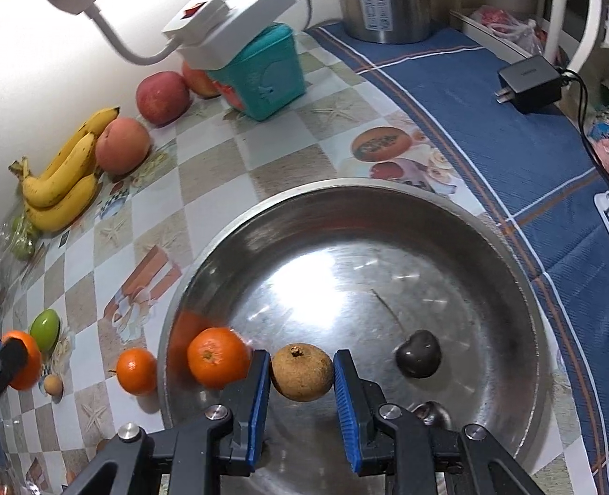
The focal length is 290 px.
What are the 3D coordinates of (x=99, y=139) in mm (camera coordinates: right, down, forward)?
(-249, -144, 271)

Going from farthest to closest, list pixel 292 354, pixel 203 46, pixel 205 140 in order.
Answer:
pixel 205 140 > pixel 203 46 > pixel 292 354

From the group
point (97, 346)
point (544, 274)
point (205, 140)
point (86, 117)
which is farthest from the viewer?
point (86, 117)

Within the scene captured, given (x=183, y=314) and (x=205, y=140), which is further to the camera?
(x=205, y=140)

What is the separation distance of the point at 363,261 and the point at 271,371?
10.3cm

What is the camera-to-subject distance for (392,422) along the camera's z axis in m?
0.07

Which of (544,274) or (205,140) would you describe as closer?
(544,274)

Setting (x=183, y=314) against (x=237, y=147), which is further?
(x=237, y=147)

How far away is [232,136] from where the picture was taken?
27.3 centimetres

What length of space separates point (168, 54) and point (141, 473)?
248mm

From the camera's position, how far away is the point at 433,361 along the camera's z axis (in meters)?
0.13

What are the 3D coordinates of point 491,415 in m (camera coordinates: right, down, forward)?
(0.112, 0.094, 0.121)

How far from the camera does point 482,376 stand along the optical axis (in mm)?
136

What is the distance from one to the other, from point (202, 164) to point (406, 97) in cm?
21.2

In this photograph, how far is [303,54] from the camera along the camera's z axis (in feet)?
1.06

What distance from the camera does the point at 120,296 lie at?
228 mm

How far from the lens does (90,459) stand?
165 mm

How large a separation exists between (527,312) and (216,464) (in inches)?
6.34

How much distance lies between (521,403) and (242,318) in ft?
0.61

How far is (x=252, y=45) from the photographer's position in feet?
0.66

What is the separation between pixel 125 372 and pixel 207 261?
0.332 ft

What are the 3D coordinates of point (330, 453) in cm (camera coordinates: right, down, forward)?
(1.7, 12.3, 14.1)

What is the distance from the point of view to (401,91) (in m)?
0.25
